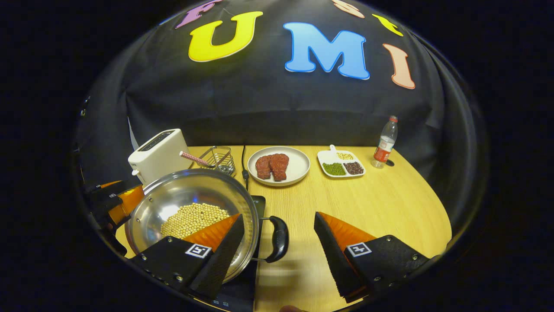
For the surface at <330, 74> and the induction cooktop at <259, 203>, which is farther from the camera?
A. the induction cooktop at <259, 203> B. the surface at <330, 74>
B
The surface at <333, 117> — depth?
A. 1004 mm B. 500 mm C. 708 mm
B
Determine whether the wooden table at <368, 203> is located at a distance greater than 600 mm from the camera.
A. No B. Yes
A
Give me the range from the camera to the surface at <324, 237>.
A. 10 mm B. 22 mm C. 47 mm D. 103 mm
D
Of the two, the surface at <313, 203> and the surface at <348, 80>, which one is farther back?
A. the surface at <313, 203> B. the surface at <348, 80>
B
Does the surface at <177, 167> or the surface at <207, 121> sit farther from the camera?
A. the surface at <177, 167> B. the surface at <207, 121>
B
